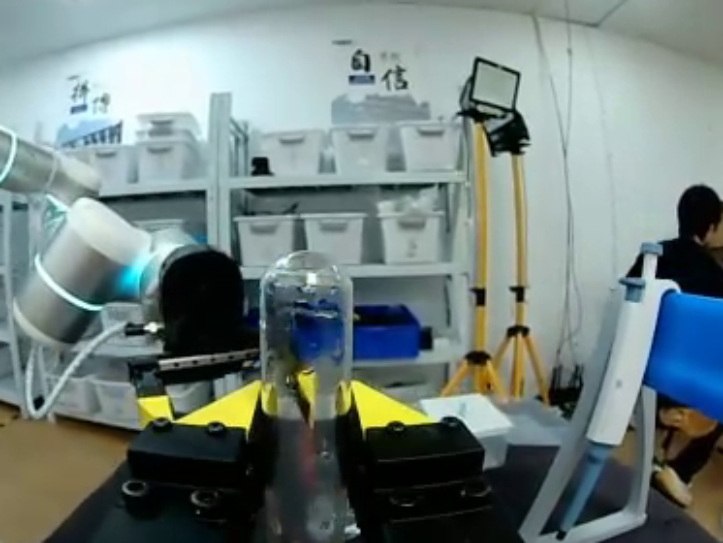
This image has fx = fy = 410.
Estimate the camera's range to the point at [613, 319]. No need to be exact. Reply in plain English.
Answer: The distance from the camera to the point at [613, 319] is 29 centimetres.
Give the depth of the point at [572, 80] relative to the camera. No need to be exact. Reply in plain English.
Answer: Along the camera's viewing axis, the point at [572, 80] is 234 centimetres out.
How far off is the point at [156, 206] from whoever took this picture? No need to be exact. Reply in plain English.
Answer: By my estimate, the point at [156, 206] is 219 centimetres from the camera.
